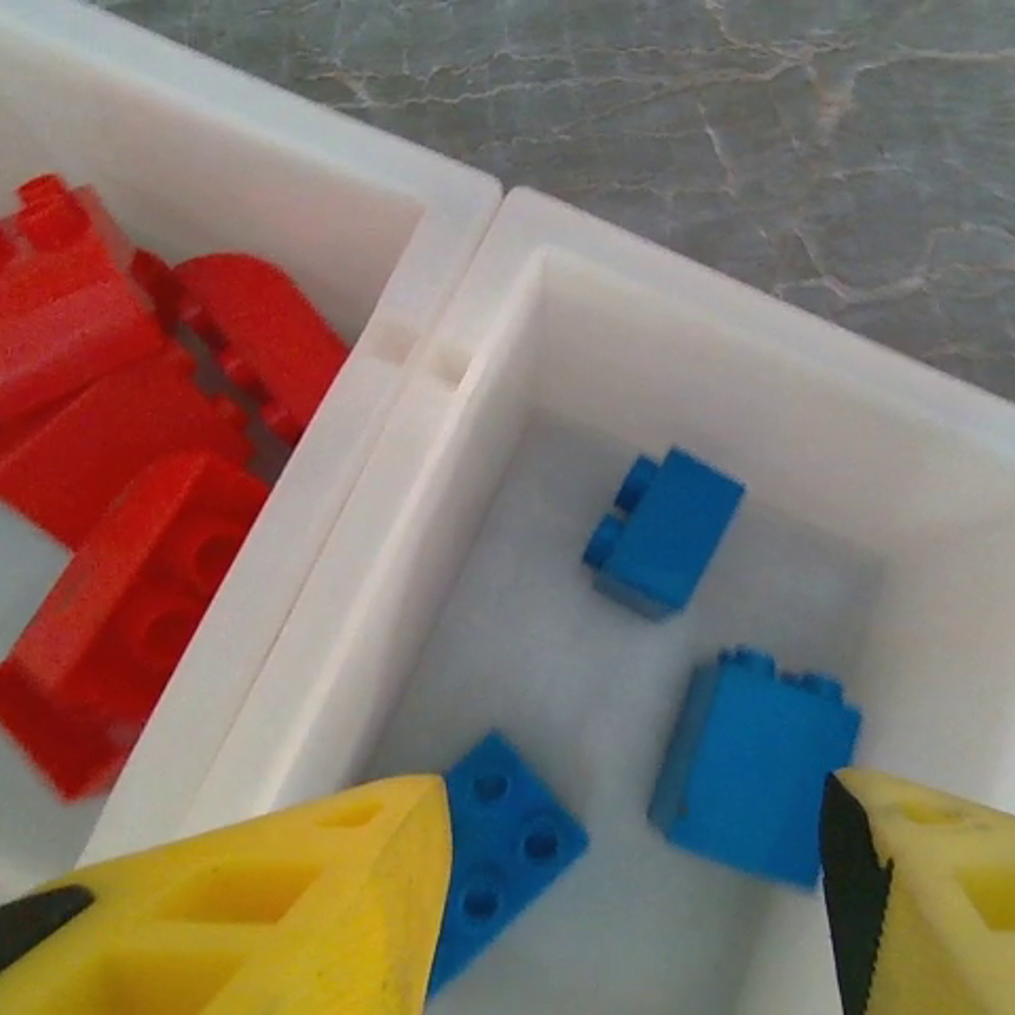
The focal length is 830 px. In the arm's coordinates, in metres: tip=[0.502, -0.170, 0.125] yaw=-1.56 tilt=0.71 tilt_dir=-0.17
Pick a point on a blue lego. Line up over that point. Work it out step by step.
Blue lego: pixel (755, 745)
Going straight down, the gripper lands at: (560, 765)
Offset right in the image: about 0.038 m
Offset up in the image: about 0.005 m
Image right, in the arm's axes = (cos(yaw), sin(yaw)) = (cos(-1.56), sin(-1.56)) = (0.011, -1.000)
Image up, in the arm's axes = (-sin(yaw), cos(yaw)) = (1.000, 0.011)
Move = offset right * image right + offset up * image up = 0.038 * (0.011, -1.000) + 0.005 * (1.000, 0.011) = (0.005, -0.038) m
Target = tip + move = (0.502, -0.170) + (0.005, -0.038) = (0.507, -0.208) m
Length of the move = sqrt(0.005^2 + (-0.038)^2) = 0.038 m
Already lined up (within 0.02 m)? 0.038 >= 0.02, so no
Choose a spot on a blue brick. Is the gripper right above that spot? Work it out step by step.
Blue brick: pixel (648, 550)
Going straight down, the gripper lands at: (560, 765)
Offset right in the image: about 0.016 m
Offset up in the image: about 0.045 m
Image right, in the arm's axes = (cos(yaw), sin(yaw)) = (cos(-1.56), sin(-1.56)) = (0.011, -1.000)
Image up, in the arm's axes = (-sin(yaw), cos(yaw)) = (1.000, 0.011)
Move = offset right * image right + offset up * image up = 0.016 * (0.011, -1.000) + 0.045 * (1.000, 0.011) = (0.045, -0.016) m
Target = tip + move = (0.502, -0.170) + (0.045, -0.016) = (0.547, -0.186) m
Length of the move = sqrt(0.045^2 + (-0.016)^2) = 0.048 m
Lined up (within 0.02 m)? 0.048 >= 0.02, so no
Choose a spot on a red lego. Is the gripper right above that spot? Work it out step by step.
Red lego: pixel (275, 347)
Going straight down, the gripper lands at: (560, 765)
Offset right in the image: about -0.063 m
Offset up in the image: about 0.087 m
Image right, in the arm's axes = (cos(yaw), sin(yaw)) = (cos(-1.56), sin(-1.56)) = (0.011, -1.000)
Image up, in the arm's axes = (-sin(yaw), cos(yaw)) = (1.000, 0.011)
Move = offset right * image right + offset up * image up = -0.063 * (0.011, -1.000) + 0.087 * (1.000, 0.011) = (0.086, 0.064) m
Target = tip + move = (0.502, -0.170) + (0.086, 0.064) = (0.588, -0.106) m
Length of the move = sqrt(0.086^2 + 0.064^2) = 0.107 m
Lined up (within 0.02 m)? 0.107 >= 0.02, so no
